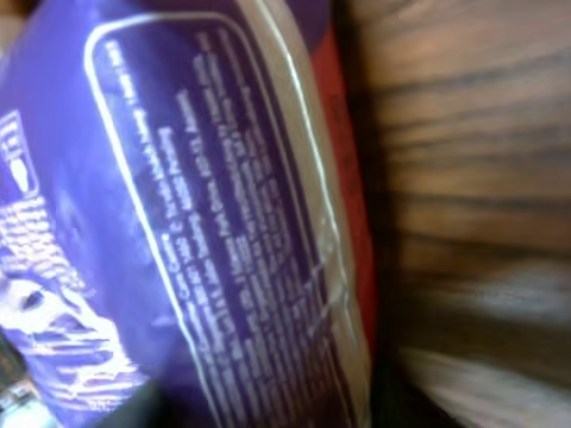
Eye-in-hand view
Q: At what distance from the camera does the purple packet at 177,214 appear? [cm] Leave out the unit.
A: 5.1
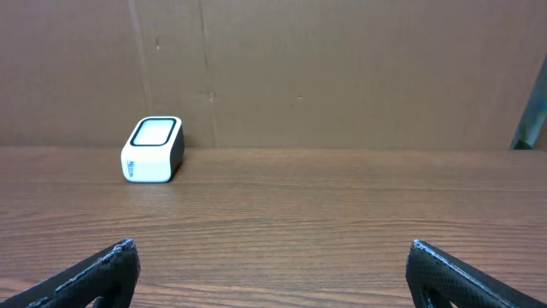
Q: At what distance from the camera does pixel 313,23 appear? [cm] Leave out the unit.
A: 53.8
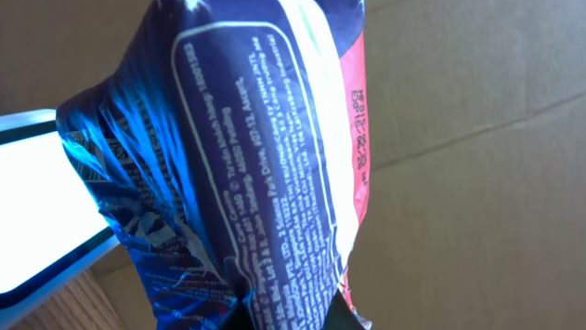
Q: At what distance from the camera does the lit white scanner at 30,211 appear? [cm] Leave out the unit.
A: 14.2
